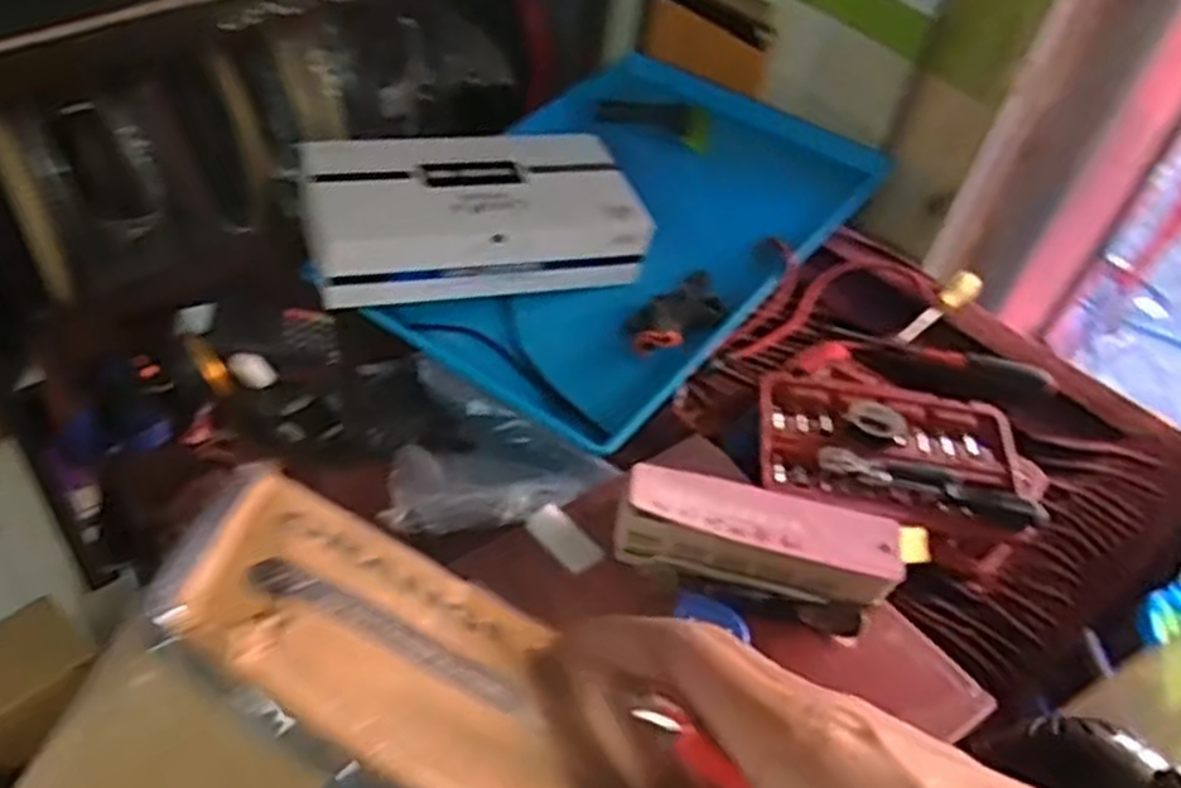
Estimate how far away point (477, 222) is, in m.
1.08
